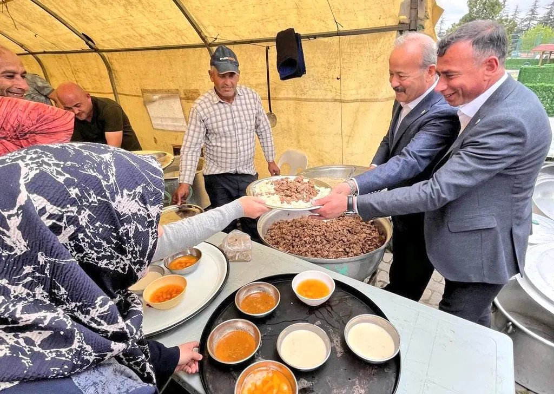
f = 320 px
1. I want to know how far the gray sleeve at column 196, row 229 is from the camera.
About 90.8 cm.
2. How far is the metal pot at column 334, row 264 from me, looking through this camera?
That's 112.3 cm.
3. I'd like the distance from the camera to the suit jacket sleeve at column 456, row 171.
97.5 cm.
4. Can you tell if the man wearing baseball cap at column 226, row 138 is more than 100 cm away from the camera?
yes
